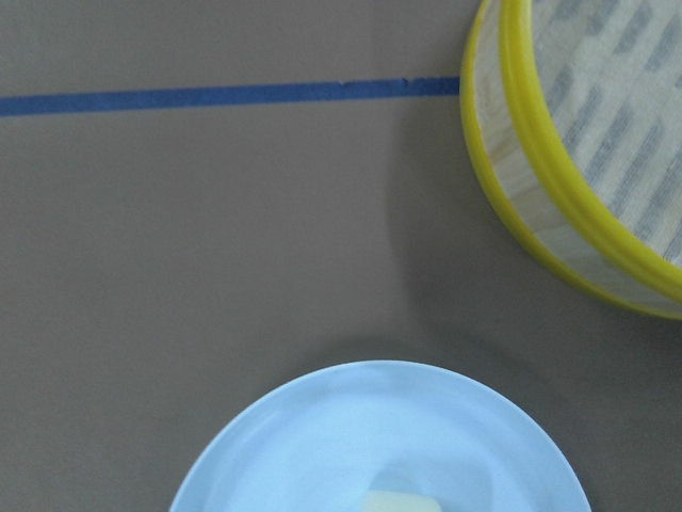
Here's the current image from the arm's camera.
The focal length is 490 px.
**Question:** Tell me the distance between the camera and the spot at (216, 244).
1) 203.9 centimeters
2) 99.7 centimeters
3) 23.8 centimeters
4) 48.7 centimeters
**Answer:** 3) 23.8 centimeters

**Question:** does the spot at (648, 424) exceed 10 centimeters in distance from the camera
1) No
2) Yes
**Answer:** 2) Yes

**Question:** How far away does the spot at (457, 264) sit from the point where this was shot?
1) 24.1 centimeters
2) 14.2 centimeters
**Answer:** 1) 24.1 centimeters

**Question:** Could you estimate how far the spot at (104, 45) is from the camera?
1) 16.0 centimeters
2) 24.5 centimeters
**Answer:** 2) 24.5 centimeters

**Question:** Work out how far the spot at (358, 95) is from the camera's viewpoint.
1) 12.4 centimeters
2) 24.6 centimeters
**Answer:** 2) 24.6 centimeters

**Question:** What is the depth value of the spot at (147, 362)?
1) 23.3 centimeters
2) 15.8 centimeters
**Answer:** 1) 23.3 centimeters

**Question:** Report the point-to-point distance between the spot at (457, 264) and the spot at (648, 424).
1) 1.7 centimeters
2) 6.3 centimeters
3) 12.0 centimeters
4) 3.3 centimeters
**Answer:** 3) 12.0 centimeters

